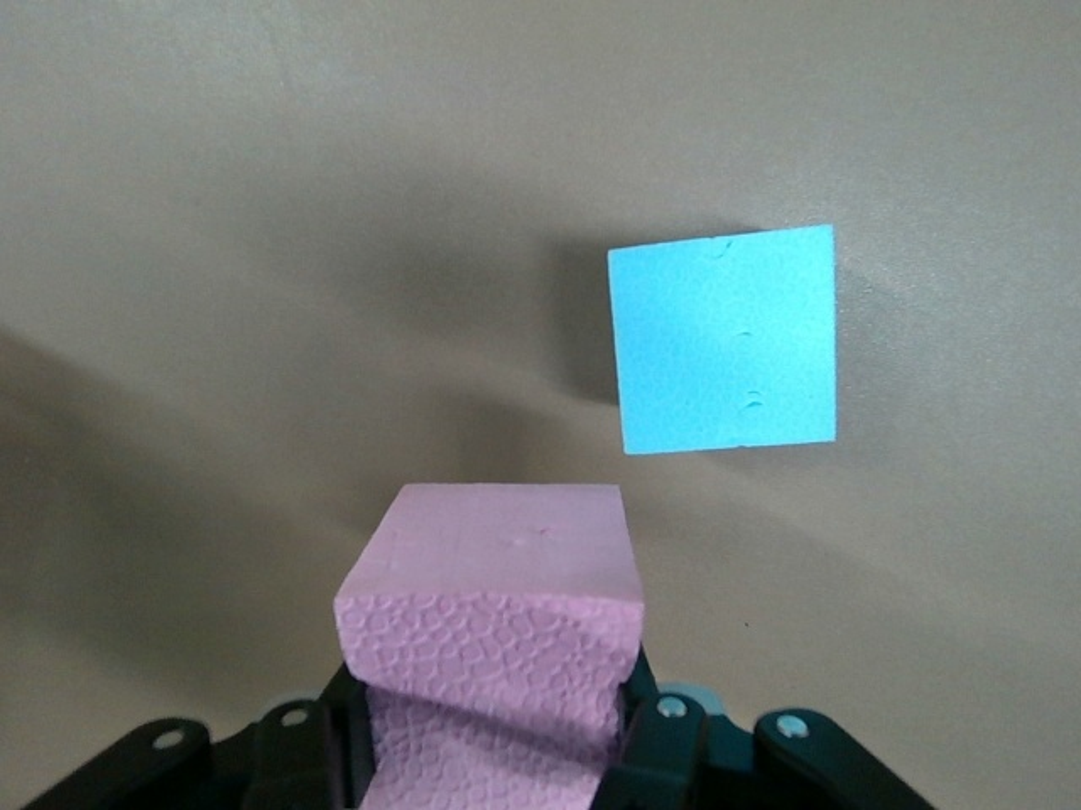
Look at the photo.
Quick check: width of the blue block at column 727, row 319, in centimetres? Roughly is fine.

6 cm

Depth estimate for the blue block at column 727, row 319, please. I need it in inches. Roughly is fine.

7 in

